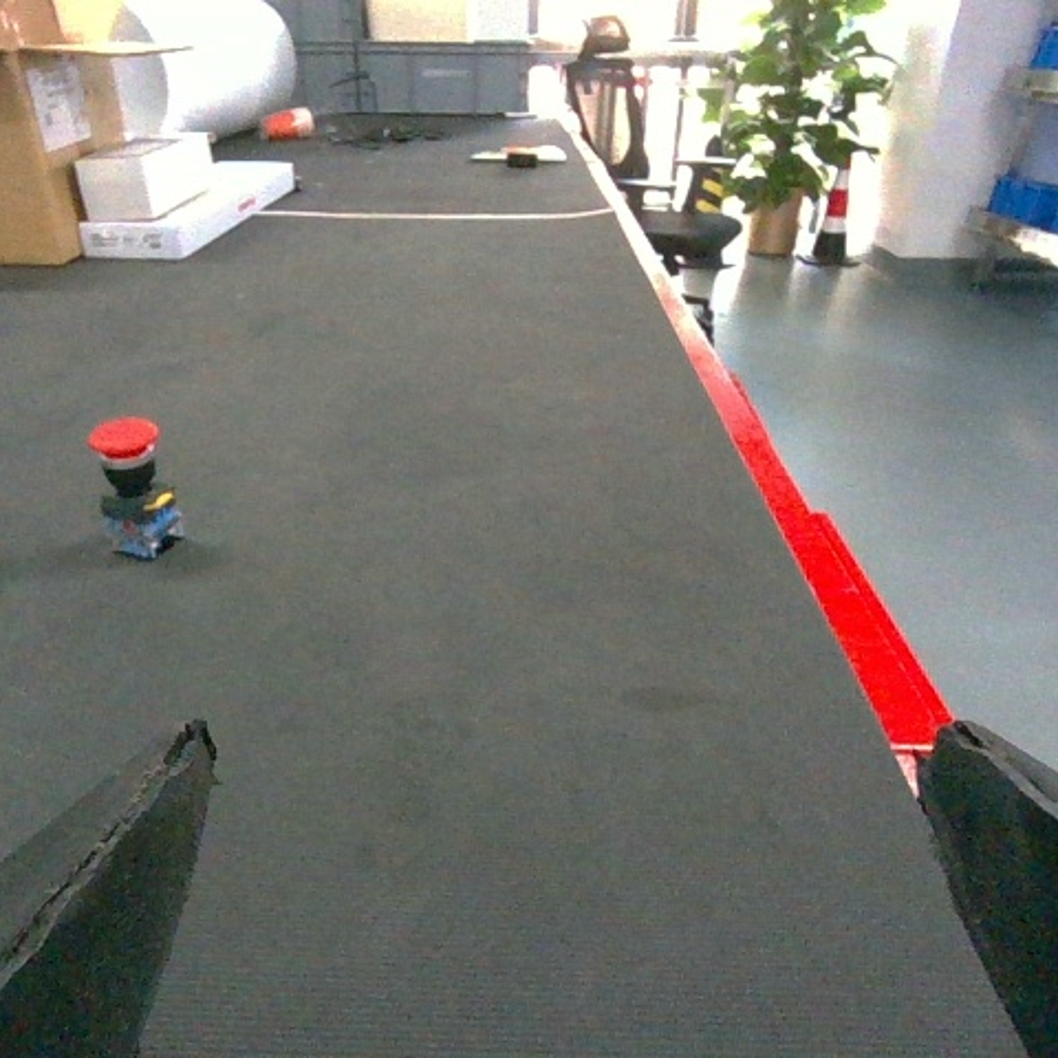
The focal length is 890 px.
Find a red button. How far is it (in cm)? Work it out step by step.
Pixel: (122, 439)
Edges: (89, 437), (157, 437)
Span in the image = 157 - 89 = 68 px
True span: about 3.8 cm
Distance from the camera = focal length * true span / span in the image = 890 * 3.8 / 68 = 49.7 cm
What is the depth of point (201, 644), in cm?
46.6
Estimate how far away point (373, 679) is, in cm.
44.3
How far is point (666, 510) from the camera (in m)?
0.609
